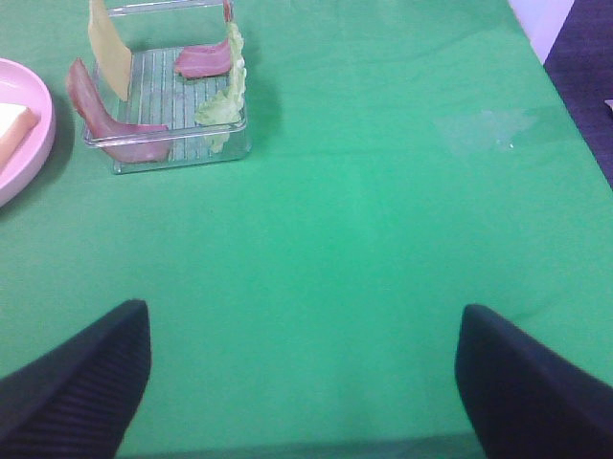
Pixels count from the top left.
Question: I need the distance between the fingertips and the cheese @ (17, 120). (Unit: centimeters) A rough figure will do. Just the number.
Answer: 41

